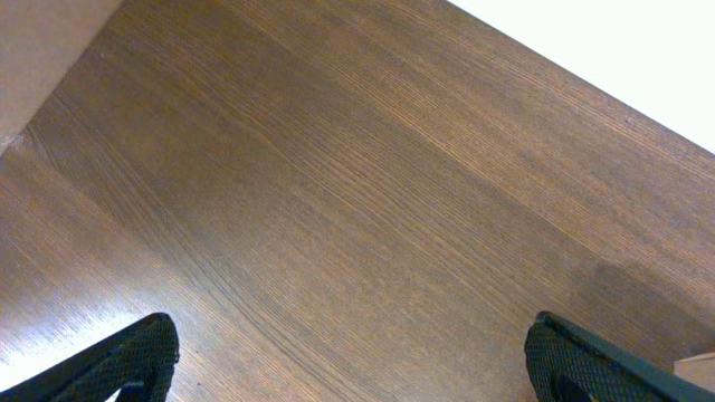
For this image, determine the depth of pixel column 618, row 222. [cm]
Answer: 35.9 cm
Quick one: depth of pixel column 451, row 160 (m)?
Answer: 0.384 m
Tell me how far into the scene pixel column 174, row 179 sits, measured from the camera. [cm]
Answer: 41.2 cm
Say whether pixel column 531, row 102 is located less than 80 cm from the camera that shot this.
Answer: yes
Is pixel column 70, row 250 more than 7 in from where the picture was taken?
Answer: yes
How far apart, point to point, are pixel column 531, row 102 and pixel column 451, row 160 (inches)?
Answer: 4.1 in
